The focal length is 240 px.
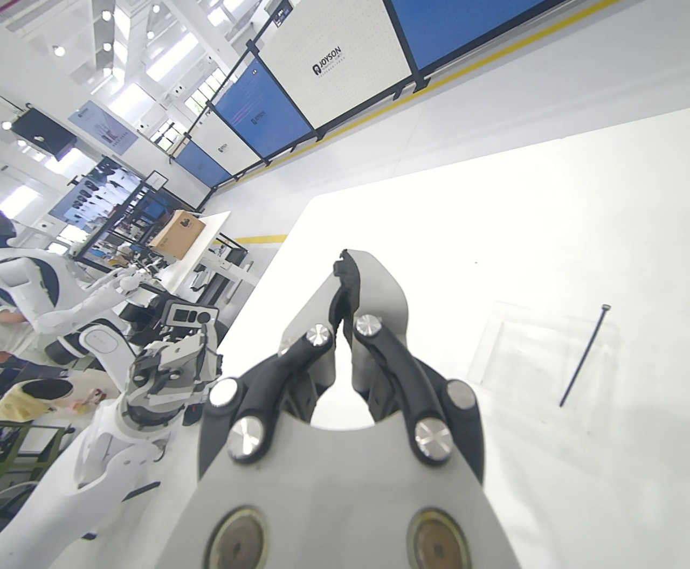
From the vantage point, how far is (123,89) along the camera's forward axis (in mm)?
4118

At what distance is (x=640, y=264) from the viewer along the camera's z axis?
9.58 inches

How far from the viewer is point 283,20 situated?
210.0 cm

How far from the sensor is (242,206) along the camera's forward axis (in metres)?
3.606

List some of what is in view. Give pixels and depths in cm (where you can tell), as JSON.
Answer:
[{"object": "loose zip tie", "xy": [582, 356]}, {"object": "wall panels", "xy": [335, 70], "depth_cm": 229.0}]

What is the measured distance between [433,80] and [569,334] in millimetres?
2584

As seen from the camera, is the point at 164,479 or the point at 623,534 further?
the point at 164,479

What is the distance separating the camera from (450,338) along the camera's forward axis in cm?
31.8

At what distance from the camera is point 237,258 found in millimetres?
2582

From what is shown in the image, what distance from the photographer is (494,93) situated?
158.4 centimetres

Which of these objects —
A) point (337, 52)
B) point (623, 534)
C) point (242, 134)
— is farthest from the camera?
point (242, 134)

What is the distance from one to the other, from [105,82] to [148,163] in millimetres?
1500

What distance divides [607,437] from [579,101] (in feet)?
5.352

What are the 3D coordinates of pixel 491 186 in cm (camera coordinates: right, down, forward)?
(21.3, -13.2, 39.5)

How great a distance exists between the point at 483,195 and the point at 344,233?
309 millimetres

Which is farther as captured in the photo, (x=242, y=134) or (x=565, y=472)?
(x=242, y=134)

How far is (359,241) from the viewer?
52.9cm

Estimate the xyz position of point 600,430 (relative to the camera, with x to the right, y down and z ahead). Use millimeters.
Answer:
(201, 139, 203)
